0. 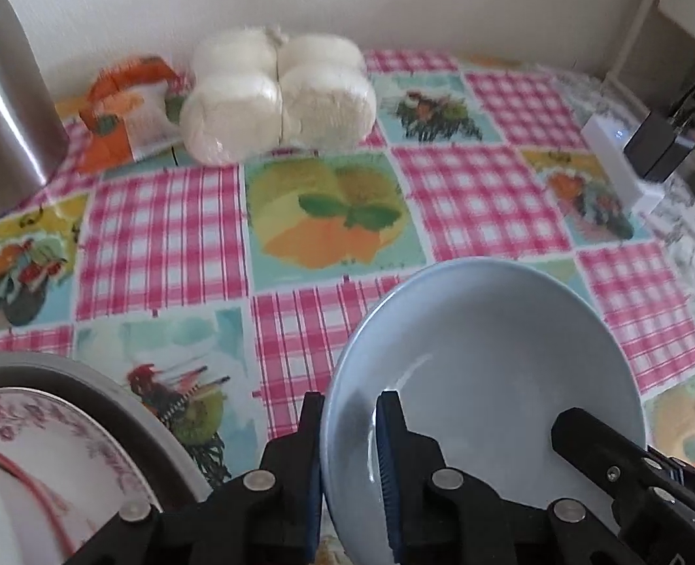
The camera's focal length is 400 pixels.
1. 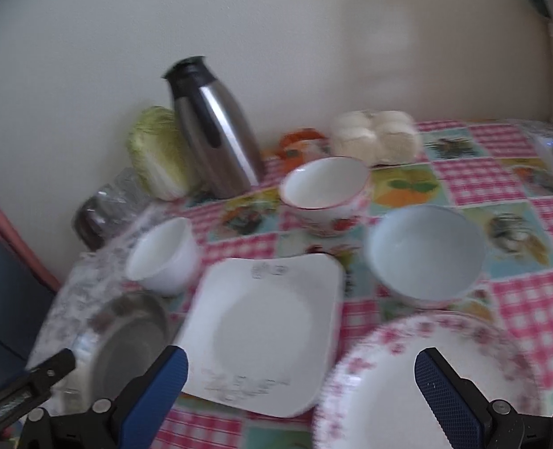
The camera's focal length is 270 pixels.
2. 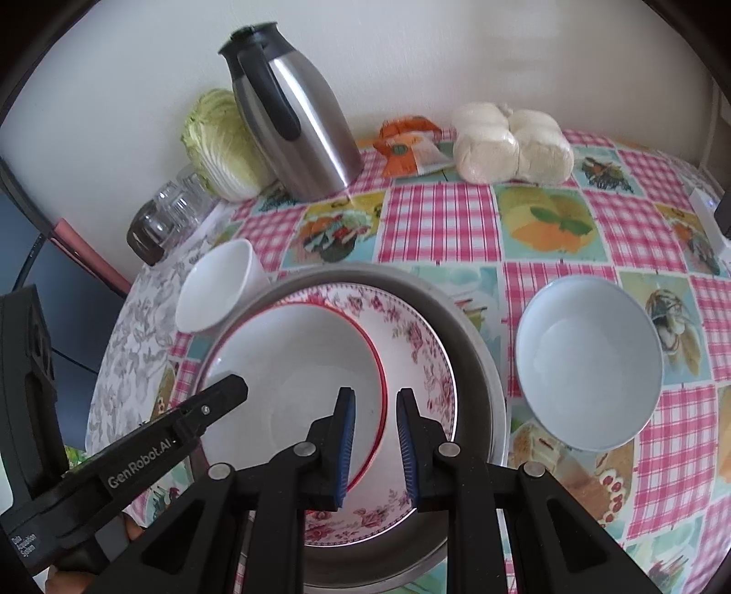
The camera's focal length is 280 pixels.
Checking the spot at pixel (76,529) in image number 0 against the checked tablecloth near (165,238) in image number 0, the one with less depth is the spot at pixel (76,529) in image number 0.
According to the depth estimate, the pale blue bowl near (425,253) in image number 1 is 23 centimeters from the camera.
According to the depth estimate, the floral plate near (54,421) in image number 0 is 15 centimeters from the camera.
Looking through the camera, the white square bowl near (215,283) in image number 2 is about 30 centimeters away.
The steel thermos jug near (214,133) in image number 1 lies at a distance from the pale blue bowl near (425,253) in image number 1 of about 33 centimeters.
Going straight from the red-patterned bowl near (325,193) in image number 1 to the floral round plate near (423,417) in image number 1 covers 30 centimeters.
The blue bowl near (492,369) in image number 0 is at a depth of 14 centimeters.
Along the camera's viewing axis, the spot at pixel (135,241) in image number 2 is 39 centimeters out.
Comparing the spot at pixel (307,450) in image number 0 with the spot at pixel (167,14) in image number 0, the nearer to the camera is the spot at pixel (307,450) in image number 0.
